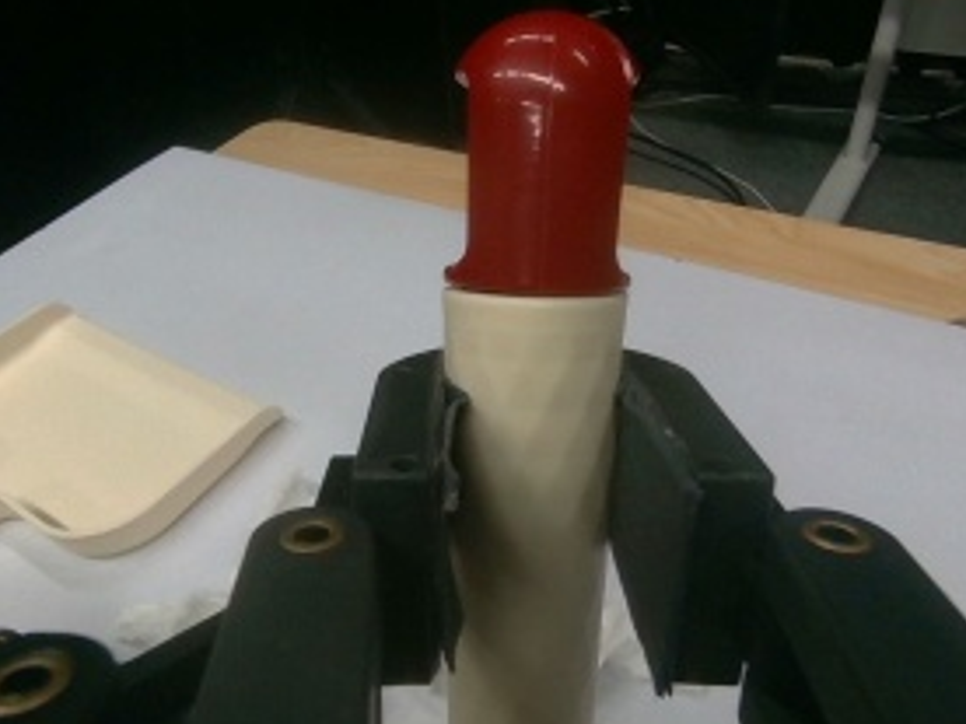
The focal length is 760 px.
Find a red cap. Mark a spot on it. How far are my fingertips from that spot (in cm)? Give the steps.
Where the fingertips would meet: at (514, 421), depth ≈ 11.2 cm
Red cap: at (544, 152), depth ≈ 8.4 cm
Ahead = object depth - fingertip depth = 8.4 - 11.2 = -2.8 cm
Right of the fingertips ≈ 0.1 cm
Down from the fingertips ≈ -3.1 cm
Straight-line distance = sqrt(ahead^2 + right^2 + down^2) = sqrt((-2.8)^2 + 0.1^2 + (-3.1)^2) = 4.2 cm
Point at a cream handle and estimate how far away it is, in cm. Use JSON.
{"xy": [533, 393], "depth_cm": 8.9}
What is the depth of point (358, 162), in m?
0.570
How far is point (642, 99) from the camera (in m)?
1.971
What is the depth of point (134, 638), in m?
0.276
